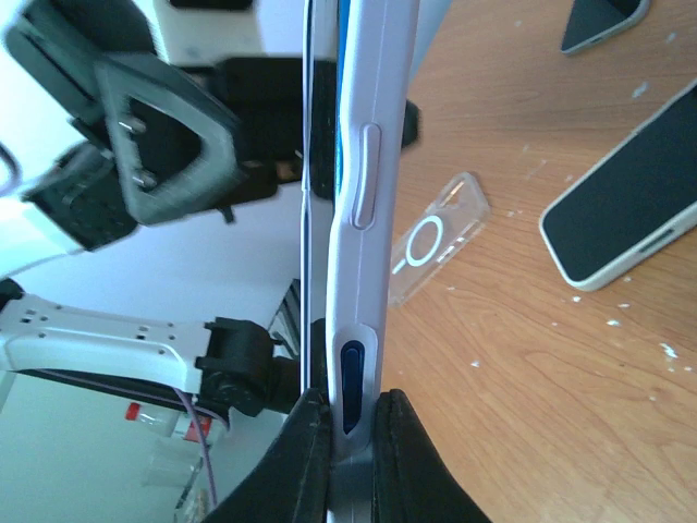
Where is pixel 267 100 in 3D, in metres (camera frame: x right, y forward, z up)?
(-0.039, 0.204, 0.076)

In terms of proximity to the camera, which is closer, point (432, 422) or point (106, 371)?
point (432, 422)

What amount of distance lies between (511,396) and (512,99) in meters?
0.285

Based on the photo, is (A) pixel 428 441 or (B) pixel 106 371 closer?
(A) pixel 428 441

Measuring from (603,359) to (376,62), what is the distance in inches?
9.57

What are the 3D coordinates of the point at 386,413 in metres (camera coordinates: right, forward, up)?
(0.007, 0.079, -0.028)

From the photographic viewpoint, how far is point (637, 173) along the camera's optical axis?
254 millimetres

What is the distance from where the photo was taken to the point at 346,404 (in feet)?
0.254

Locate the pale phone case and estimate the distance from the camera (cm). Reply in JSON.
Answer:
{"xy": [381, 109], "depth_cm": 6.6}

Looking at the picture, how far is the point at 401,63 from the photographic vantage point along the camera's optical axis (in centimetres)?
6.5

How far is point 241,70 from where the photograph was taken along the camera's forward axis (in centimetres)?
19.5

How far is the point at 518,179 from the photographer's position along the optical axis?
36.3 centimetres

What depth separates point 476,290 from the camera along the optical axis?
356 mm

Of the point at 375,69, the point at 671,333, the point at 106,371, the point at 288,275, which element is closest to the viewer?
the point at 375,69

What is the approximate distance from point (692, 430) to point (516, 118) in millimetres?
295

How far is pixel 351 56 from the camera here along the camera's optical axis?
6.4 cm

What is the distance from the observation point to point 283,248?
774mm

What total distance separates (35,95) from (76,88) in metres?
0.473
